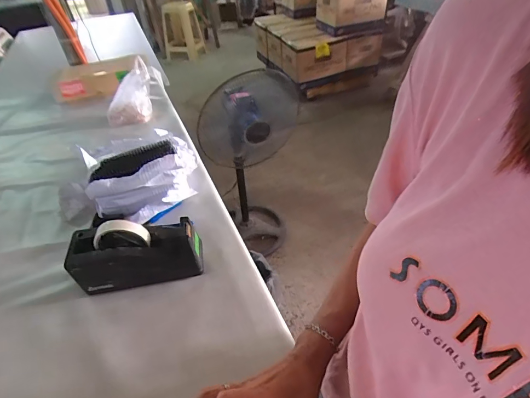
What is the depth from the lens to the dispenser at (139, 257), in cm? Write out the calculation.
Edges: (63, 264), (201, 241)
Physical span parallel to the image plane ≈ 24.2 cm
Apparent span = sqrt((201 - 63)^2 + (264 - 241)^2) = 140 px
Focal length ≈ 340 px
Depth = focal length * physical span / apparent span = 340 * 24.2 / 140 = 58.8 cm
